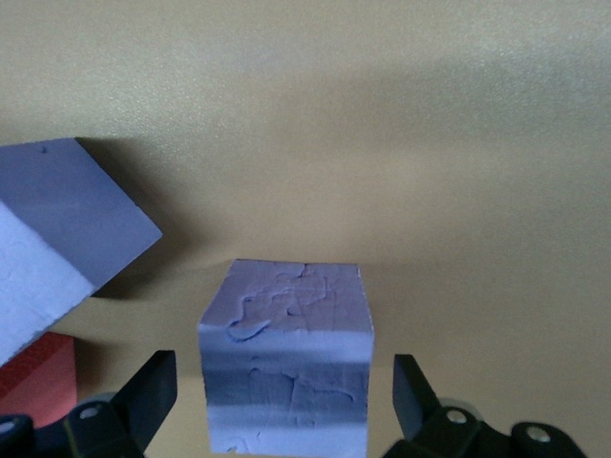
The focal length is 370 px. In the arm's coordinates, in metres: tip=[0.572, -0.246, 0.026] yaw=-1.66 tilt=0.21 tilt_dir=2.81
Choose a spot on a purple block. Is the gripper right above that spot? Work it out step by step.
Purple block: pixel (284, 358)
Where the gripper would land: (285, 372)
Offset right in the picture: about 0.004 m
Offset up in the picture: about 0.026 m
Picture right, in the arm's axes = (cos(yaw), sin(yaw)) = (cos(-1.66), sin(-1.66)) = (-0.089, -0.996)
Picture up, in the arm's axes = (-sin(yaw), cos(yaw)) = (0.996, -0.089)
Move = offset right * picture right + offset up * picture up = 0.004 * (-0.089, -0.996) + 0.026 * (0.996, -0.089) = (0.026, -0.006) m
Goal = tip + move = (0.572, -0.246) + (0.026, -0.006) = (0.598, -0.252) m
Distance to move = sqrt(0.026^2 + (-0.006)^2) = 0.027 m
Lined up (within 0.02 m)? 0.027 >= 0.02, so no
